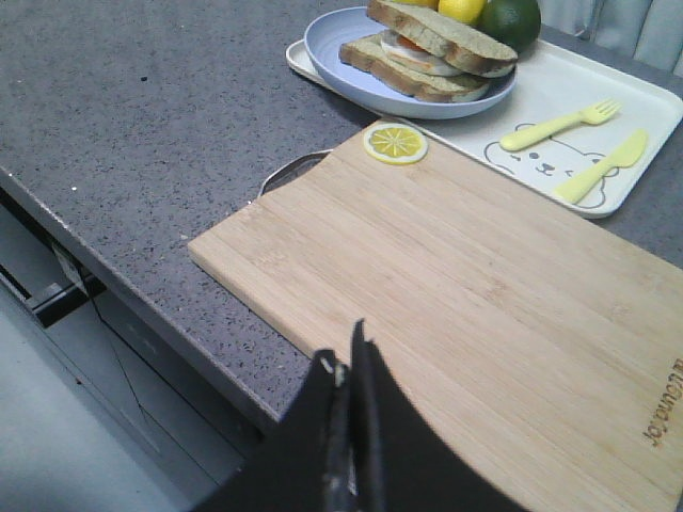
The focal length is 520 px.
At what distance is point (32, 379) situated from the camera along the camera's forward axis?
46.21 inches

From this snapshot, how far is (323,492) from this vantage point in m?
0.06

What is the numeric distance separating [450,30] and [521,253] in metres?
0.26

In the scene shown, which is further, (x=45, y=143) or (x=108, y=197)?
(x=45, y=143)

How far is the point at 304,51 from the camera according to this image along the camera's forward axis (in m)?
0.59

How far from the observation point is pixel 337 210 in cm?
41.0

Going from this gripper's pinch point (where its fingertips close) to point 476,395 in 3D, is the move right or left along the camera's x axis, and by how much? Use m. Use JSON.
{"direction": "right", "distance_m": 0.079}

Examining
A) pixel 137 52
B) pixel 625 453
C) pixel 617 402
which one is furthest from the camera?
pixel 137 52

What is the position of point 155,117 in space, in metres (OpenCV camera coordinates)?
(-0.174, -0.120, 0.503)

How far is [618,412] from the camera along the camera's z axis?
310 mm

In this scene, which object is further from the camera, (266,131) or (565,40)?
(565,40)

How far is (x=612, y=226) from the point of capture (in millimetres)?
445

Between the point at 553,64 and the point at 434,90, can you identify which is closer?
the point at 434,90

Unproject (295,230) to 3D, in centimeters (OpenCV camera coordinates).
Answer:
(-3.2, -1.0, 39.2)

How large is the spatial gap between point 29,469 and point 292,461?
1221 millimetres

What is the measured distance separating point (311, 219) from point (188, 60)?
0.29 meters

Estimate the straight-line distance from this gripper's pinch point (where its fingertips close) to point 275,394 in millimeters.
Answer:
216

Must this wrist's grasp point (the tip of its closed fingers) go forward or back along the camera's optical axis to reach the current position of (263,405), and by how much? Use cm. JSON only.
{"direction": "forward", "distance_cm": 19.9}

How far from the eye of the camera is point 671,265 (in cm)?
39.6

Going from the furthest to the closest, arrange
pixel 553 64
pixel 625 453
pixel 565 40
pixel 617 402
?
pixel 565 40 → pixel 553 64 → pixel 617 402 → pixel 625 453

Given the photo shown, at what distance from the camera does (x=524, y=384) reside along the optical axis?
318mm

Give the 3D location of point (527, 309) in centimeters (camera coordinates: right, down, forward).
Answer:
(12.8, 4.5, 35.7)

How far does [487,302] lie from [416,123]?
8.96 inches

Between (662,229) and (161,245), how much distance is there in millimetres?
410

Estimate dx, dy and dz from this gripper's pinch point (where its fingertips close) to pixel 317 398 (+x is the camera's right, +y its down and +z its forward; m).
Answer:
(-0.007, -0.006, -0.027)

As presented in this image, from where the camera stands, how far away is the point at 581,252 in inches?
15.66

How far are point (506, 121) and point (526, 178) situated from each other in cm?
9.0
